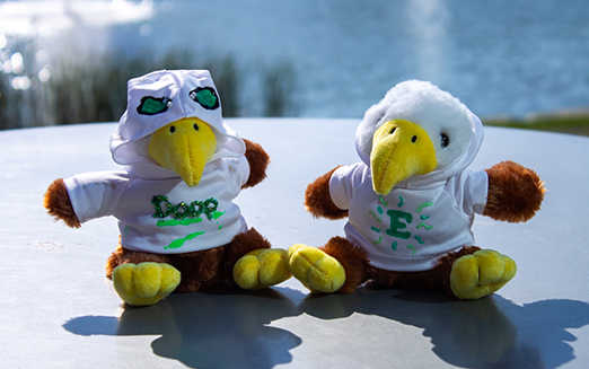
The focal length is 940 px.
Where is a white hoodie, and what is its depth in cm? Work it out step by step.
Position in the image: (413, 209)
Endpoints: (345, 227), (485, 191)
Size in the image = √((485 − 345)² + (227 − 191)²) = 145 px
Physical size ≈ 11.7 cm
Depth = focal length × physical size / size in the image = 940 × 11.7 / 145 = 75.8 cm
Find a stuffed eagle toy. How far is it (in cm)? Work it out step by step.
Position in the image: (415, 202)
Endpoints: (305, 283), (481, 141)
Size in the image = √((481 − 305)² + (283 − 141)²) = 226 px
Physical size ≈ 18.2 cm
Depth = focal length × physical size / size in the image = 940 × 18.2 / 226 = 75.7 cm
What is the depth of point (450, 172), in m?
0.748
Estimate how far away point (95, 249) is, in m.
0.866
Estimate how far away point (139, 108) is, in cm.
74.9
